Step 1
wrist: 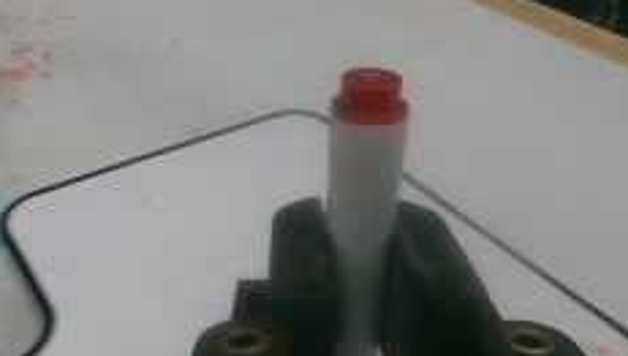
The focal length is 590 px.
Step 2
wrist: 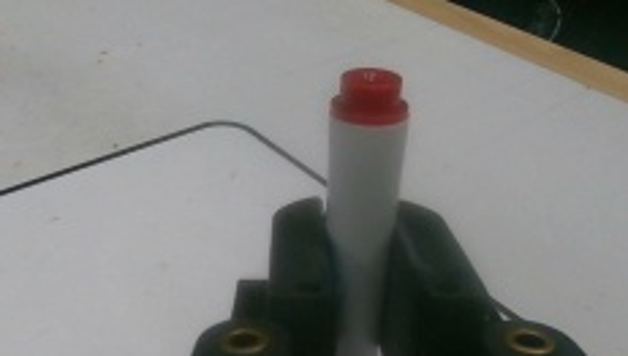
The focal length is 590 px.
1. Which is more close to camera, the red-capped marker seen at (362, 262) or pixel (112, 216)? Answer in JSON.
{"estimate": "red-capped marker seen at (362, 262)"}
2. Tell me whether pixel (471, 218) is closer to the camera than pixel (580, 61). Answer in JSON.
{"estimate": true}
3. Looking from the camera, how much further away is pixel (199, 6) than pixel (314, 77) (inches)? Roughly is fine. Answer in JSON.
{"estimate_in": 3}
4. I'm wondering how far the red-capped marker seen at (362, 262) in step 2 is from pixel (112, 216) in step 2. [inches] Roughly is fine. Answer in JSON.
{"estimate_in": 7}
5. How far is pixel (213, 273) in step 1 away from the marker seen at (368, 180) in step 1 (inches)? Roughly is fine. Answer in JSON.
{"estimate_in": 5}
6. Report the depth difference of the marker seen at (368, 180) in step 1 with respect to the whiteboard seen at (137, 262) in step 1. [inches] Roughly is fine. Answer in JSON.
{"estimate_in": -5}
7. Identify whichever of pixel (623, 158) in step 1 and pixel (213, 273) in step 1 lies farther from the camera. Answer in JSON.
{"estimate": "pixel (623, 158) in step 1"}
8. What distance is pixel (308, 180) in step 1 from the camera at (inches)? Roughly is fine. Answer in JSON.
{"estimate_in": 10}
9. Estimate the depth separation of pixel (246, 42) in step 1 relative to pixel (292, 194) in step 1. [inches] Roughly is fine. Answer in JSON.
{"estimate_in": 5}
